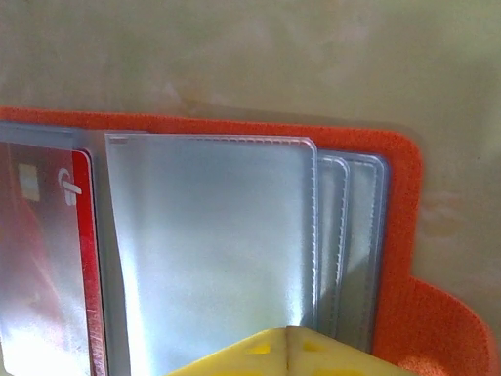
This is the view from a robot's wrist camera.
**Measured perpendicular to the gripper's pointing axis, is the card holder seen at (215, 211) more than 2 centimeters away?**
yep

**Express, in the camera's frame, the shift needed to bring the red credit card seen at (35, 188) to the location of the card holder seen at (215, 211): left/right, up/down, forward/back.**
5.9 centimeters right, 0.6 centimeters down, 2.2 centimeters back

